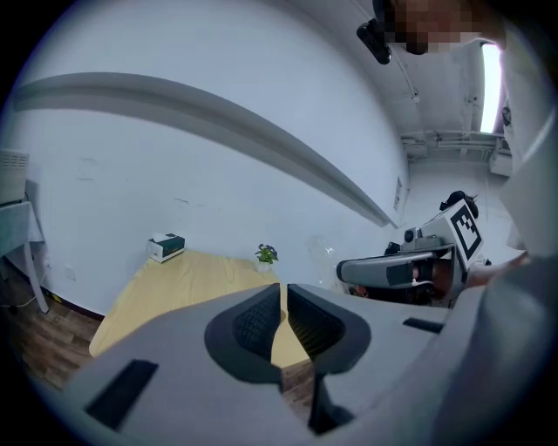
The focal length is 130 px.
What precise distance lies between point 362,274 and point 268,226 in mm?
745

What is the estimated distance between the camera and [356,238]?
1516 millimetres

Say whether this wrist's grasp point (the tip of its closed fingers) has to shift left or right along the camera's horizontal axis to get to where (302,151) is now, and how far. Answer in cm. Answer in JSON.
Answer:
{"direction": "right", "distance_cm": 12.6}

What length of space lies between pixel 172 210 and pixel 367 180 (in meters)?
1.576

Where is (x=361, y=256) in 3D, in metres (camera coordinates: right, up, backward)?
(1.172, -0.529, -1.715)

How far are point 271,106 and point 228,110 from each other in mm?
214

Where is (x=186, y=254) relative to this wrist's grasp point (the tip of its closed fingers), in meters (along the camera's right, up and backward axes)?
(-0.467, -0.114, -0.437)

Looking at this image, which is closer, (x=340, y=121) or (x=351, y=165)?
(x=340, y=121)

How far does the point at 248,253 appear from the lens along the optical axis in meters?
0.803

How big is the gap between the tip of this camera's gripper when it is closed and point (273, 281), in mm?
559

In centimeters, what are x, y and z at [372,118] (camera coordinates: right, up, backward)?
(105.0, 116.9, -110.0)

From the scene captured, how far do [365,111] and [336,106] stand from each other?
58.8 cm

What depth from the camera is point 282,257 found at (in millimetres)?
956

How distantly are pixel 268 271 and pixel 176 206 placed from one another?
1.925ft

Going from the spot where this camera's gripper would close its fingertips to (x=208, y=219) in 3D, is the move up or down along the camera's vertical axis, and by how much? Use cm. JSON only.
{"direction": "up", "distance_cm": 5.6}

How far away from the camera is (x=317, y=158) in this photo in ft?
2.708

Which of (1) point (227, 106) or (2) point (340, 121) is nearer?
(1) point (227, 106)

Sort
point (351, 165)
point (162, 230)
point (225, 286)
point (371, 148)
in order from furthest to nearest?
point (371, 148) > point (351, 165) > point (162, 230) > point (225, 286)

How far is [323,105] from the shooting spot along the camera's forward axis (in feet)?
2.312

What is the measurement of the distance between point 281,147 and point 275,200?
35.2cm

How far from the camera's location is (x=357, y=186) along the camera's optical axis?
42.61 inches

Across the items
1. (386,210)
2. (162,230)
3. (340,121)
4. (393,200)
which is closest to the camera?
(162,230)

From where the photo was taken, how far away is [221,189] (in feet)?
2.168

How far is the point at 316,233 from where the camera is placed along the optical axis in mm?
1100

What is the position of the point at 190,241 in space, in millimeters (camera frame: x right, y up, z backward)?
(-483, -114, -617)

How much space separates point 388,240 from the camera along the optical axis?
2424 millimetres

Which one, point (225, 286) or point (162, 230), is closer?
point (225, 286)
